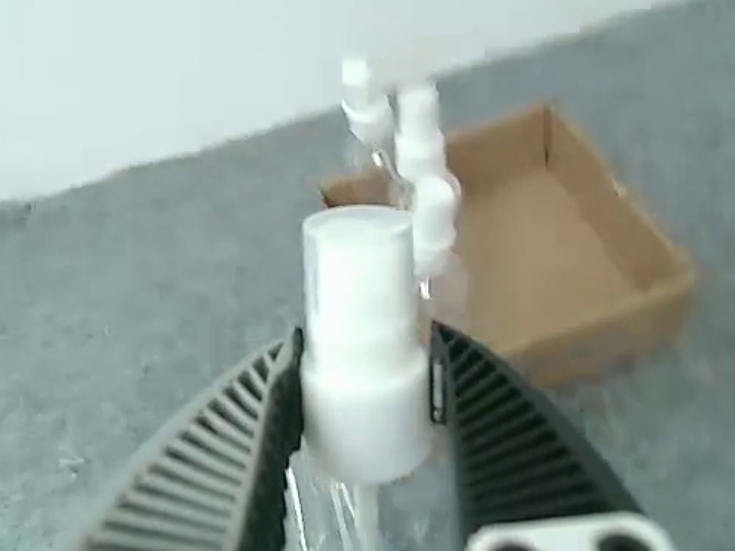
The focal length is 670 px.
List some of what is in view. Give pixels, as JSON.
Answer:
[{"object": "box", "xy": [581, 240]}]

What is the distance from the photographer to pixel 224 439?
10.1cm

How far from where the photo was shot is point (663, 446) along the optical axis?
34.3 cm

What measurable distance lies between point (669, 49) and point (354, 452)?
52.1cm

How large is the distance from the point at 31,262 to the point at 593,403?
40.5 cm

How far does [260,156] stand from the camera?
528 millimetres

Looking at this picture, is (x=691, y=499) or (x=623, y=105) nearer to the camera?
(x=691, y=499)

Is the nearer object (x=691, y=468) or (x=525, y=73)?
(x=691, y=468)

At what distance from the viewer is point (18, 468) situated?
400 millimetres

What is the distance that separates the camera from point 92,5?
1.582 feet

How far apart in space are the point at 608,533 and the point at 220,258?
1.370 feet

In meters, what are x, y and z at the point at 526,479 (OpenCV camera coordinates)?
(0.022, 0.027, 0.090)

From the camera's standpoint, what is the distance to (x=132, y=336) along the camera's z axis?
0.444 meters

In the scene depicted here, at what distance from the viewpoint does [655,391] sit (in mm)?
362

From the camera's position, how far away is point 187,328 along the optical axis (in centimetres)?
44.0

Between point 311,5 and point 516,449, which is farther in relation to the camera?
point 311,5

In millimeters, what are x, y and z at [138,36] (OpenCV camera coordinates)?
(-172, -180, 505)

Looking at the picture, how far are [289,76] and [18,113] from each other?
21.2 centimetres
